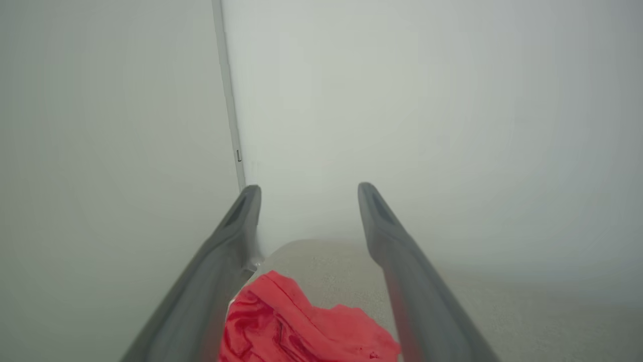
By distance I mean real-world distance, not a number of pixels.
distance from pixel (x=454, y=13) to pixel (x=559, y=155): 13.0in.
the red cloth distance from lens: 10.0in.
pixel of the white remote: No white remote in view.
pixel (x=85, y=241) distance from pixel (x=258, y=305): 15.4in.
